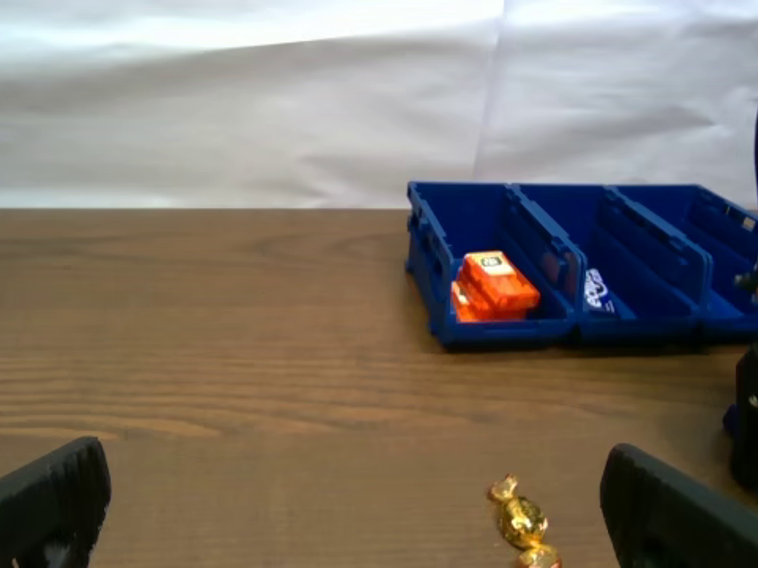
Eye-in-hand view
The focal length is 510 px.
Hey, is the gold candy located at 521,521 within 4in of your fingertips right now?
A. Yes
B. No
B. No
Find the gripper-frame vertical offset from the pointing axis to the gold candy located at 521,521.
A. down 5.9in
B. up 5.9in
A. down 5.9in
